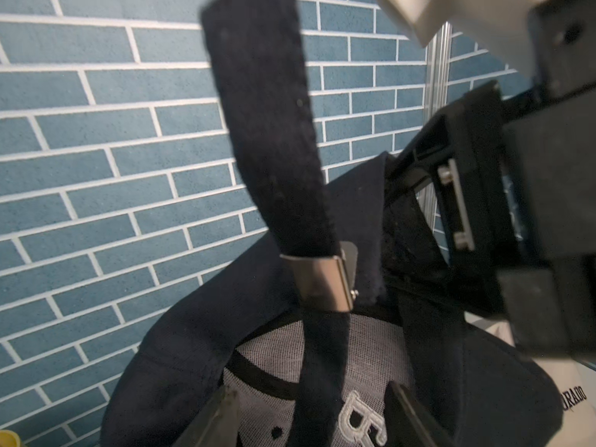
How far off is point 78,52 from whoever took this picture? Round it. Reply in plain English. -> That's 0.33 metres.
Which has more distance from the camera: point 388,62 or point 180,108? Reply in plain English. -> That's point 388,62.
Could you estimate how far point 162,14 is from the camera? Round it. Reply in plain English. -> It's 0.36 metres away.
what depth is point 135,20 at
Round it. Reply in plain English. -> 0.35 metres or so.
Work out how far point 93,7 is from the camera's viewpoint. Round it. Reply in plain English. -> Roughly 0.33 metres from the viewpoint.
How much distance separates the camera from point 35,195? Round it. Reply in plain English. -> It's 0.33 metres away.
